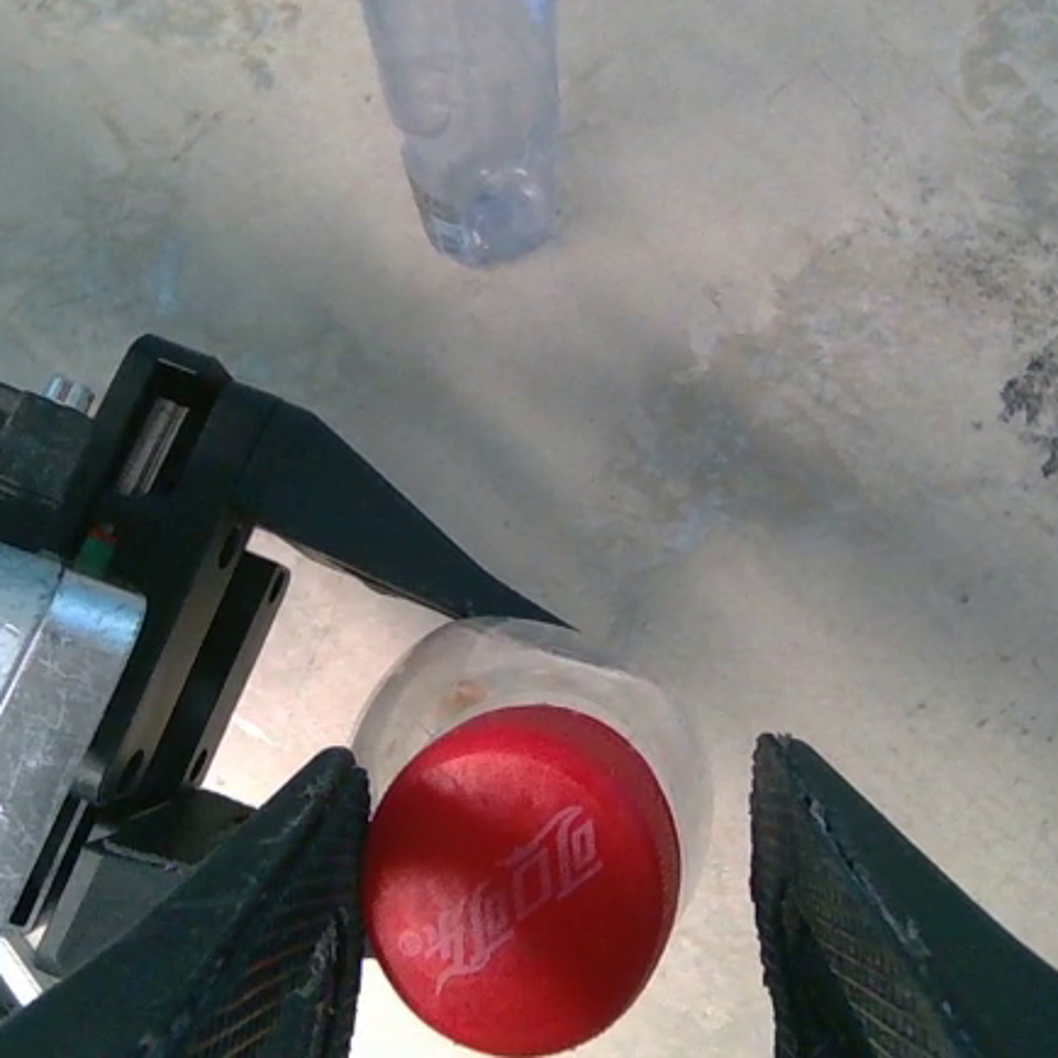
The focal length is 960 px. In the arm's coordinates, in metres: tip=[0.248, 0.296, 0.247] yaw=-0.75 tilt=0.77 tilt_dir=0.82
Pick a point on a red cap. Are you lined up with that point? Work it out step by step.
Red cap: at (522, 883)
Spot straight below the gripper: (563, 793)
Offset right in the picture ~ -0.004 m
Offset up in the picture ~ -0.008 m
Picture right, in the arm's axes = (cos(yaw), sin(yaw)) = (cos(-0.75), sin(-0.75)) = (0.732, -0.682)
Picture up, in the arm's axes = (-sin(yaw), cos(yaw)) = (0.682, 0.732)
Move = offset right * picture right + offset up * picture up = -0.004 * (0.732, -0.682) + (-0.008) * (0.682, 0.732) = (-0.008, -0.003) m
Target = tip + move = (0.248, 0.296) + (-0.008, -0.003) = (0.240, 0.293) m
Length of the move = sqrt((-0.008)**2 + (-0.003)**2) = 0.009 m
Lined up (within 0.02 m)? 0.009 < 0.02, so yes
